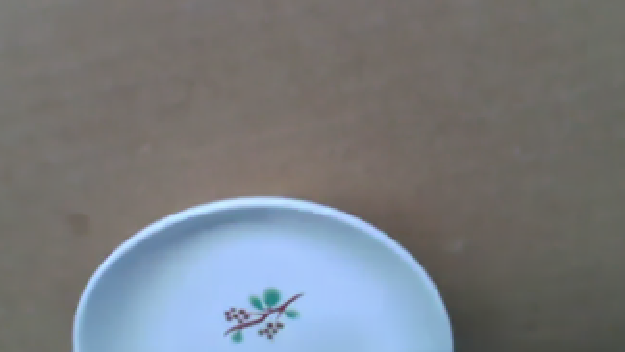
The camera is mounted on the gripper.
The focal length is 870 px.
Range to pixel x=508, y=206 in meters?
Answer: I'd estimate 0.233m.
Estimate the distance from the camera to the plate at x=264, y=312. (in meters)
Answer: It's about 0.226m away.
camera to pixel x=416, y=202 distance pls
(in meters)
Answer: Estimated at 0.232m.
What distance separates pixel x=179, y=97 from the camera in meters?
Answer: Somewhere near 0.215m.
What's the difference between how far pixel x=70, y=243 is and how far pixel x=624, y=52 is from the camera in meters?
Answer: Roughly 0.032m farther from the camera.
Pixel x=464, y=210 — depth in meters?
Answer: Depth: 0.234m.
